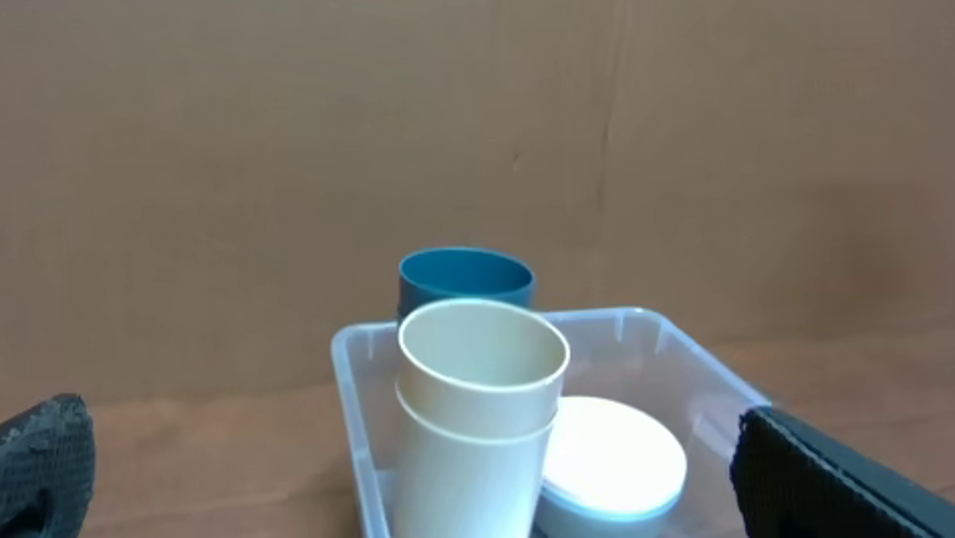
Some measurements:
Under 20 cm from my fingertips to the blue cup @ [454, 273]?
no
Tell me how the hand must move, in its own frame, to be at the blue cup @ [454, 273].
2.5 cm to the right, 18.6 cm down, 33.2 cm forward
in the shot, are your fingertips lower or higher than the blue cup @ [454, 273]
lower
